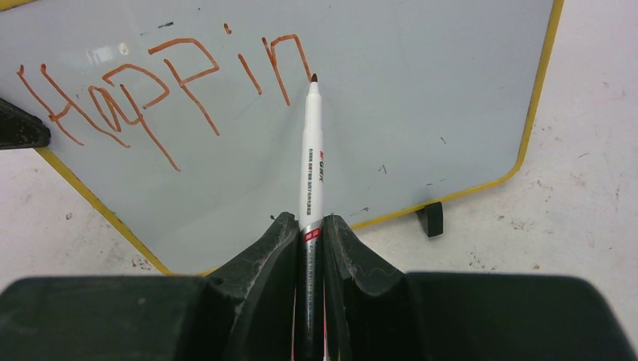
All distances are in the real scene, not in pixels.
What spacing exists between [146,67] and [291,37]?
71 millimetres

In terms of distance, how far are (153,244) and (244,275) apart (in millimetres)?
187

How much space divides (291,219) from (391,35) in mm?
107

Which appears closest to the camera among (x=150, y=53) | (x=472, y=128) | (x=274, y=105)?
(x=150, y=53)

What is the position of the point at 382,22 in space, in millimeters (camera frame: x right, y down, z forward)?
(32, -77, 159)

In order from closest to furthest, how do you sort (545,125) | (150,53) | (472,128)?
1. (150,53)
2. (472,128)
3. (545,125)

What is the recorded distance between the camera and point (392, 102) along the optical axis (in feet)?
0.62

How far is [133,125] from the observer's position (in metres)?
0.17

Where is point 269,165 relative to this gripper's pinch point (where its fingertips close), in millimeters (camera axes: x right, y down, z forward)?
(-27, -28, 58)

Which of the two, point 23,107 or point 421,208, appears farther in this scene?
point 421,208

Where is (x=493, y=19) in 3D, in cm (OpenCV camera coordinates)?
(9.2, -8.3, 16.7)

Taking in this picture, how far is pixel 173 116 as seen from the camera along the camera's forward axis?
173mm

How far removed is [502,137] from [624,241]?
14.7 centimetres

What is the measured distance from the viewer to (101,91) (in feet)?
0.52

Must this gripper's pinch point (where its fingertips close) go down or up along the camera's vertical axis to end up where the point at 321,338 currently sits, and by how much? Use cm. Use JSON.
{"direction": "down", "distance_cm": 3.3}

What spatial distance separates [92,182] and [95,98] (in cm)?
5.6

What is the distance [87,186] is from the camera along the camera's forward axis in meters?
0.19

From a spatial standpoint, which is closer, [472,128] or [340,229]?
[340,229]

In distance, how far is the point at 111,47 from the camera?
0.15 meters

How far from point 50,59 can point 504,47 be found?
0.23 meters

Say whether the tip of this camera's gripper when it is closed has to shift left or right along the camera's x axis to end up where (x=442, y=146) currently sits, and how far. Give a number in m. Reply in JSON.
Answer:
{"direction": "right", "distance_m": 0.087}

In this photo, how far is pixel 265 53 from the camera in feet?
0.53

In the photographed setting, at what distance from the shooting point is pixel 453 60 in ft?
0.59

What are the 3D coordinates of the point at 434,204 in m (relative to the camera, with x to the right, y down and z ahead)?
(0.094, 0.020, 0.261)

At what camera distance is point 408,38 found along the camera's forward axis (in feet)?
0.55

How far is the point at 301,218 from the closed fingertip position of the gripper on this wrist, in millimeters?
19

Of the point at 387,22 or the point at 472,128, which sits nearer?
the point at 387,22
